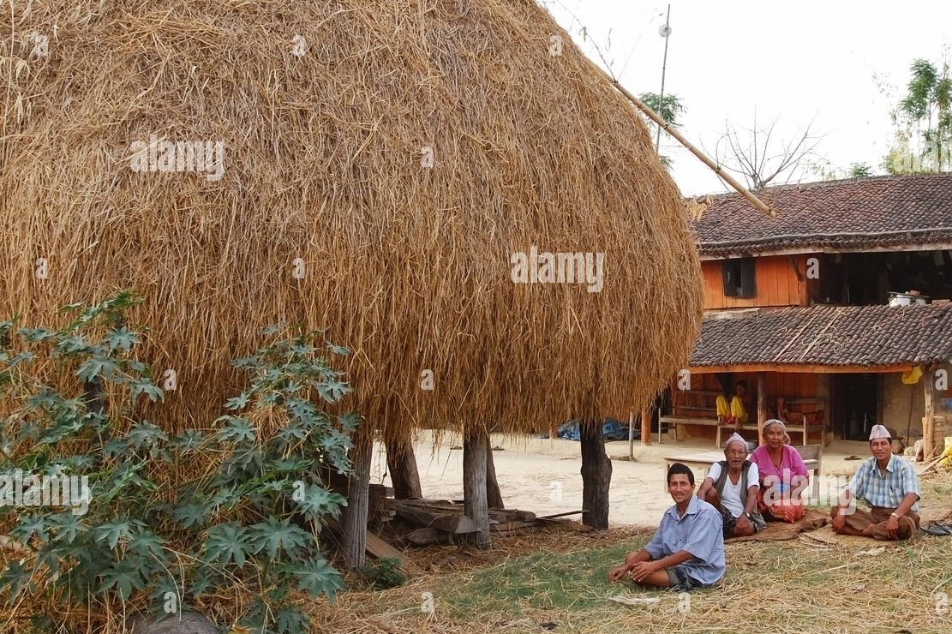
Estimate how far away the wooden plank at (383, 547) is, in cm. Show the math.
Edge pixels: (365, 537), (405, 562)
True size ≈ 37.4 cm
Apparent size = √((405 − 365)² + (562 − 537)²) = 47 px
Focal length ≈ 1030 px
Depth = focal length × true size / apparent size = 1030 × 37.4 / 47 = 819.6 cm
